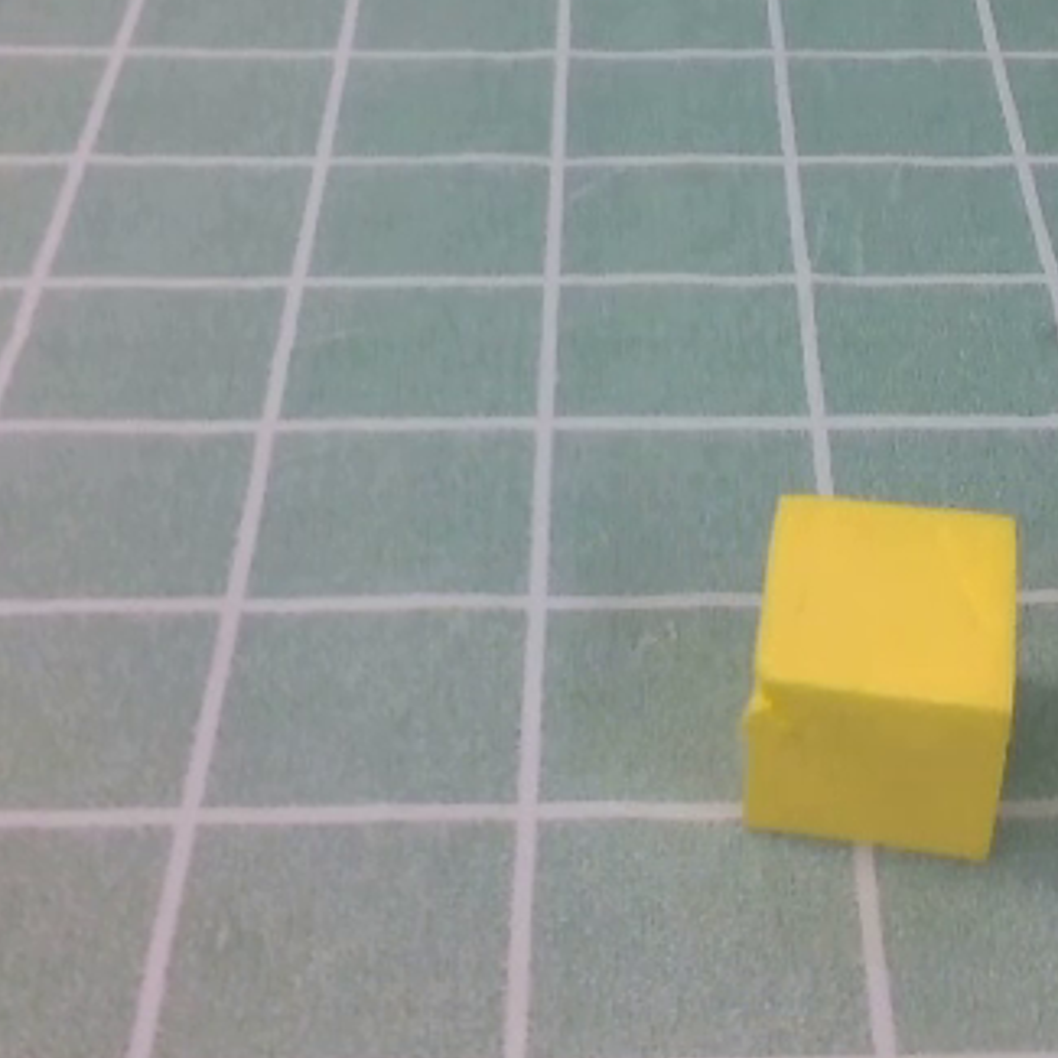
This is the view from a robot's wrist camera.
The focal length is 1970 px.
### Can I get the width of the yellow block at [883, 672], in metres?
0.034

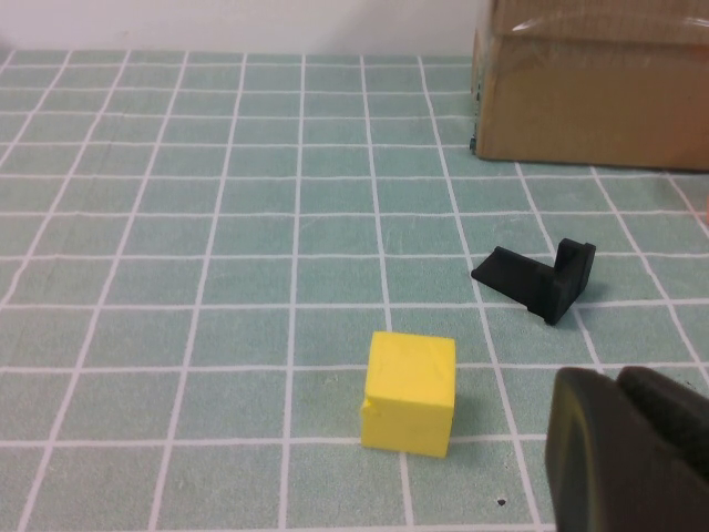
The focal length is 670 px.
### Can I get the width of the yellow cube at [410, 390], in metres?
0.035

